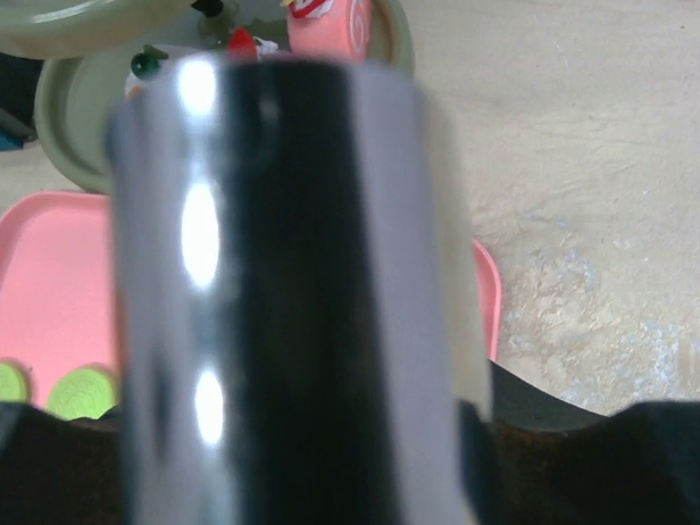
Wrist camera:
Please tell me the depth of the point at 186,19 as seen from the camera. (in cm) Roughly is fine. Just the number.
34
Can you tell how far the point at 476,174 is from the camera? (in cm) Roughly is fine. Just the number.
27
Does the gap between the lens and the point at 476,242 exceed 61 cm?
no
